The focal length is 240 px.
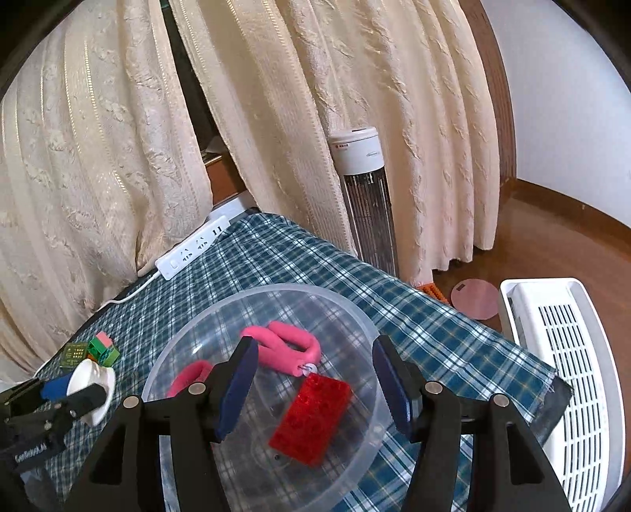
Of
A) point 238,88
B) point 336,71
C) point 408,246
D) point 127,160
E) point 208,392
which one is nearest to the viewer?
point 208,392

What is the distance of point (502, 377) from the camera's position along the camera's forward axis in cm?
12.4

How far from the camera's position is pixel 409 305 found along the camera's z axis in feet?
0.68

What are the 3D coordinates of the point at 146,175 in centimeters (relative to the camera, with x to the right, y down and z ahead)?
(-38.6, -23.0, 41.4)

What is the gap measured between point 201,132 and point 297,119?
0.882 ft

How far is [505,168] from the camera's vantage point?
142.0cm

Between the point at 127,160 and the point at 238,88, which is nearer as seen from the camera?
the point at 127,160

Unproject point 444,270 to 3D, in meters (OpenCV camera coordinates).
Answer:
(0.666, -0.033, 1.148)

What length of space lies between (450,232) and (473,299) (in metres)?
0.35

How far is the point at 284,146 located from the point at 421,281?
80.8 centimetres

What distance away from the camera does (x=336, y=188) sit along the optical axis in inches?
19.92

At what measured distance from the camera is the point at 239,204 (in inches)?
23.18

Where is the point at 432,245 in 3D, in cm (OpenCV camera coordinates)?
(52.0, -14.1, 100.9)

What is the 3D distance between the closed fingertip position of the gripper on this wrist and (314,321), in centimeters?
10.5

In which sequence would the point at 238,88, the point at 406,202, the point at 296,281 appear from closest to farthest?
the point at 296,281, the point at 238,88, the point at 406,202

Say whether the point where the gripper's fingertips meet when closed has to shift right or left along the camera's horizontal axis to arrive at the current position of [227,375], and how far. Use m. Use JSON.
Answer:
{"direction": "left", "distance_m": 0.035}

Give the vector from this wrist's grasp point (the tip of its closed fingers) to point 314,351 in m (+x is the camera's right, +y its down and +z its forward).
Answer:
(-0.003, 0.023, 0.057)

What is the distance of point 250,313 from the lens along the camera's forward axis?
259mm

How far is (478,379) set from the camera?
0.13 m

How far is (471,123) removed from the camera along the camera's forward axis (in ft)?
2.48

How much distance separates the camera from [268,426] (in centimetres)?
16.0

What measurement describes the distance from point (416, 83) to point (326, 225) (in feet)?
2.07

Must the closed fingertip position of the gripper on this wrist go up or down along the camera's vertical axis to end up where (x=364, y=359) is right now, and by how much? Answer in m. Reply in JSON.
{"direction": "down", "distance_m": 0.030}

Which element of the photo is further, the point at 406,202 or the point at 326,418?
the point at 406,202

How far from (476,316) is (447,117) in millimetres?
867

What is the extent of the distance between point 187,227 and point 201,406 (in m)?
0.45
